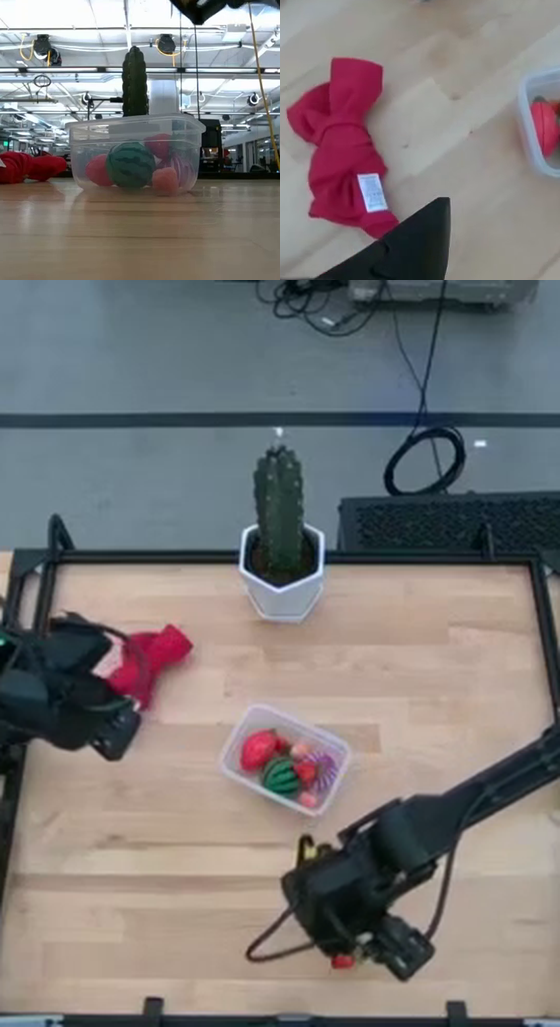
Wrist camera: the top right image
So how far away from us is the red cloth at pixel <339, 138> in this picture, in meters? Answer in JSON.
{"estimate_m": 0.369}

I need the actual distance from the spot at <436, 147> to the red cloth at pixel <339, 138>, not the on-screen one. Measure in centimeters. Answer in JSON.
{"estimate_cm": 11.6}

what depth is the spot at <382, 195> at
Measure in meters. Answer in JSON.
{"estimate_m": 0.372}

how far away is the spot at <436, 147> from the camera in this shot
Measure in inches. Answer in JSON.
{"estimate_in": 16.5}

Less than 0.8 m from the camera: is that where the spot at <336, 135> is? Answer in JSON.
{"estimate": true}

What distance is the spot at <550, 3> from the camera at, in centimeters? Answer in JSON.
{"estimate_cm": 46.1}

